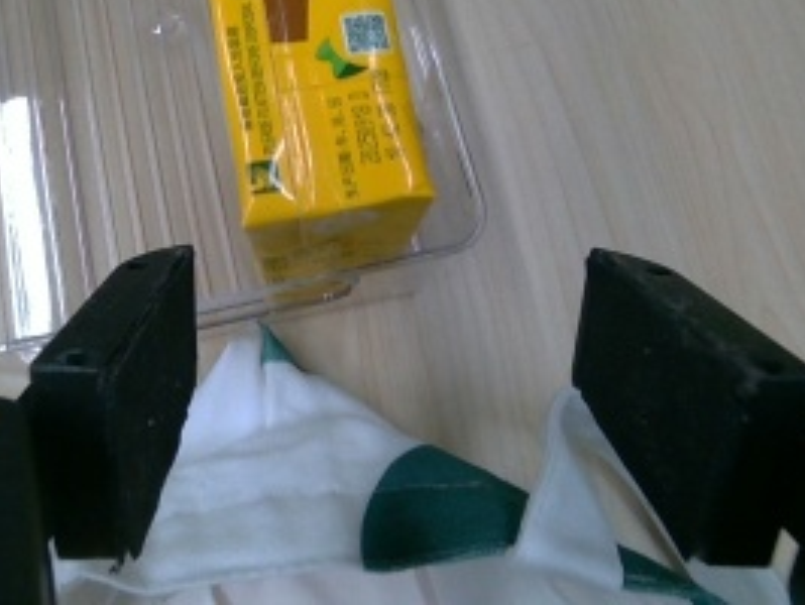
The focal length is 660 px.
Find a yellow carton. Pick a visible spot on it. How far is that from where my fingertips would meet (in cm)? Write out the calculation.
Where the fingertips would meet: pixel (374, 280), depth ≈ 11.2 cm
Yellow carton: pixel (334, 186), depth ≈ 13.3 cm
Ahead = object depth - fingertip depth = 13.3 - 11.2 = 2.1 cm
Right of the fingertips ≈ -0.7 cm
Down from the fingertips ≈ -1.8 cm
Distance = √(ahead² + right² + down²) = √(2.1² + (-0.7)² + (-1.8)²) = 2.9 cm
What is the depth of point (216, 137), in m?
0.256
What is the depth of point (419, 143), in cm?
13.6
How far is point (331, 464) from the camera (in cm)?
18.0
